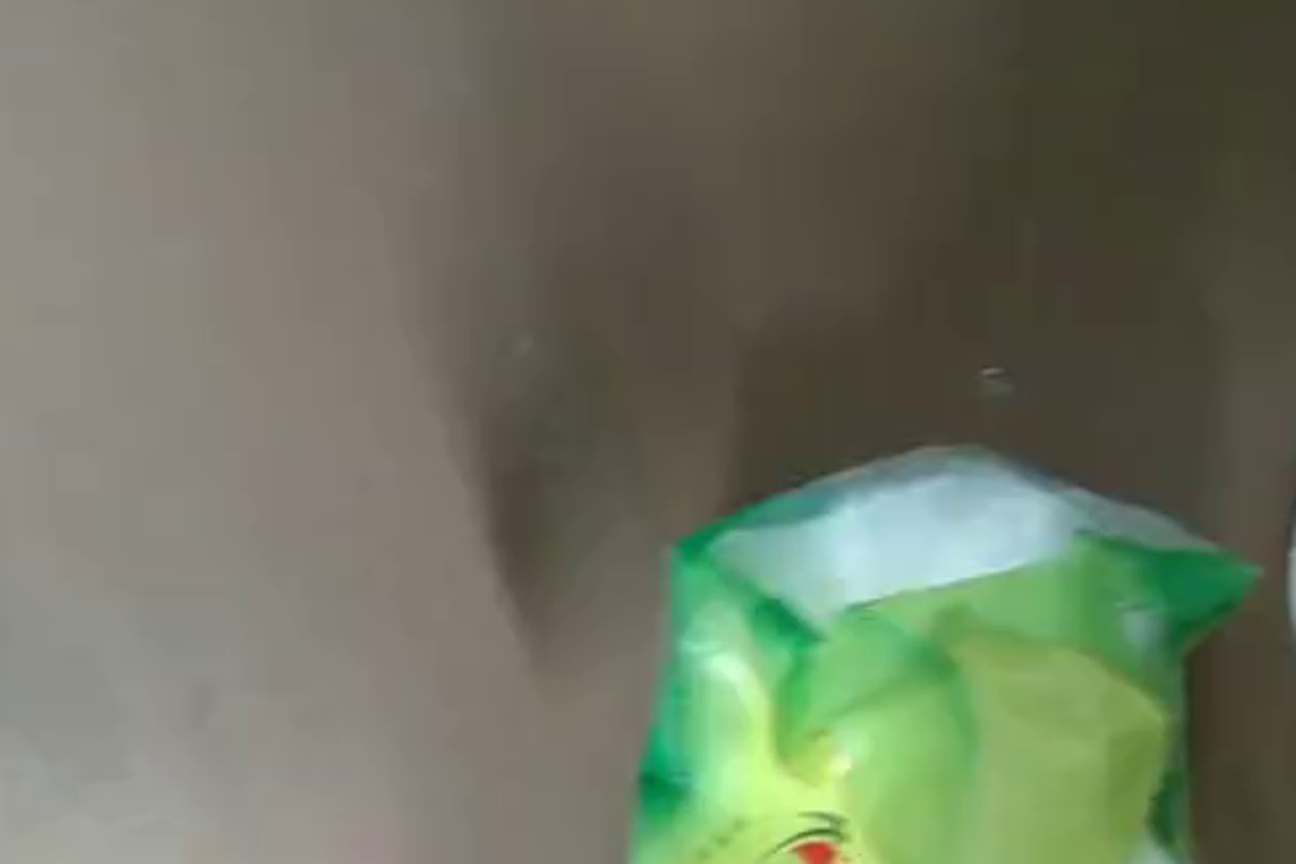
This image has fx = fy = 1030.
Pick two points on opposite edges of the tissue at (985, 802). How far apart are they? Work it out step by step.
Physical size ≈ 9.0 cm
Endpoints: (631, 822), (1189, 791)
Apparent size = √((1189 - 631)² + (822 - 791)²) = 559 px
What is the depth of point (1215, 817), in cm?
23.1
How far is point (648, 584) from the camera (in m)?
0.206
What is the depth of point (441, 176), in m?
0.187
